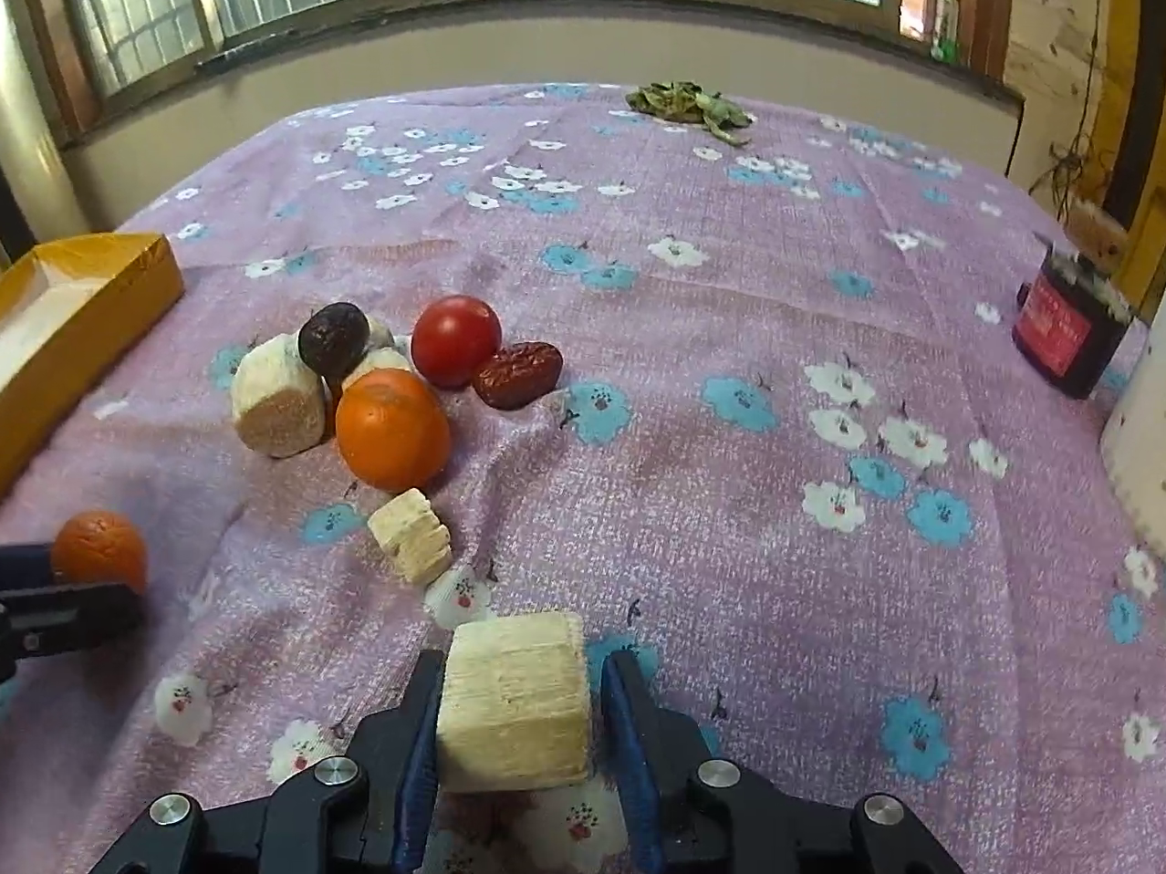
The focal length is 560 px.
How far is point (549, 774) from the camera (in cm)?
9.2
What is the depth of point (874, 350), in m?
0.19
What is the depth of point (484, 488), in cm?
15.6
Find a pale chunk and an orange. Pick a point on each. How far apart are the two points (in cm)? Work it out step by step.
Pale chunk: at (515, 702), depth ≈ 9.4 cm
Orange: at (99, 547), depth ≈ 12.9 cm
Difference in the image plane ≈ 12.3 cm
Depth difference = 12.9 − 9.4 = 3.5 cm
Total distance = √(difference in the image plane² + depth difference²) = √(12.3² + 3.5²) = 12.8 cm
